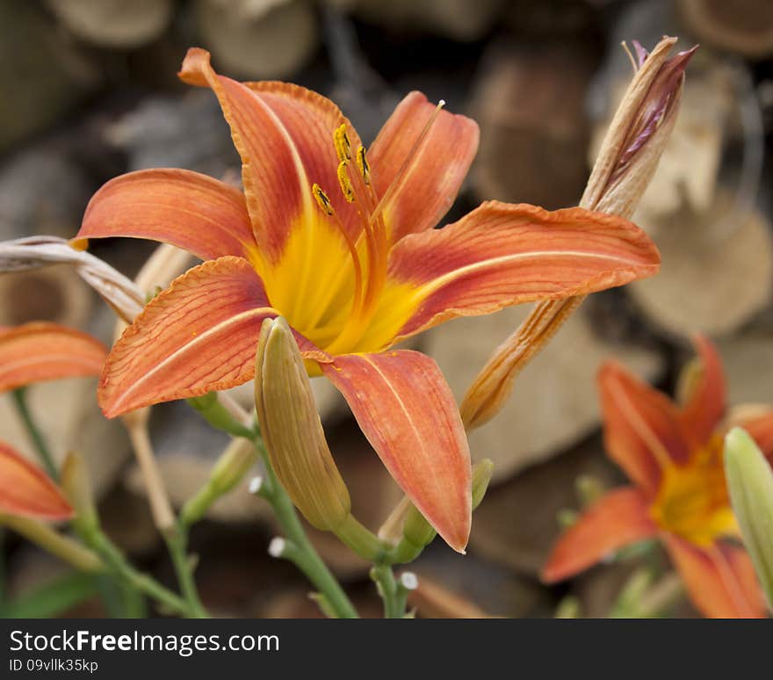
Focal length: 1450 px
What is the depth value of the orange petal near (516, 259)? No need to be exact. -> About 29 centimetres.
Between point (365, 293) and point (120, 381), which is further from where the shot was taken? -> Point (365, 293) is further.
What depth does the camera see point (632, 245) at? No need to be exact. -> The camera is 28 centimetres from point (632, 245).
How far is point (552, 251) from where the picture was taken? No need to be exact. -> The depth is 28 centimetres.
In three-dimensional space, how far apart are the orange petal near (516, 259) and point (120, 381)? No need to be exact. -> Roughly 8 centimetres in a straight line.
What is the true 3D distance from point (552, 251) to point (365, 293)? No need to be exact. -> It's about 4 centimetres.
